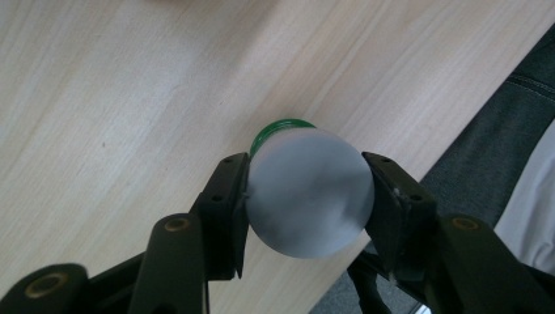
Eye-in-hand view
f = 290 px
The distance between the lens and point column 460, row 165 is 10 inches.
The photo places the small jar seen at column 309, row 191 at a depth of 3 inches.
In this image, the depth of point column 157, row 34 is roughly 6 inches.
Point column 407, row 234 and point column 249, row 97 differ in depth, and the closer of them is point column 407, row 234.
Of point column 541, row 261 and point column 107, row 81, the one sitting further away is point column 541, row 261.
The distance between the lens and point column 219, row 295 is 7 inches.
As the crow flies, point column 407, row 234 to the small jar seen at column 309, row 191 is 1 inch.
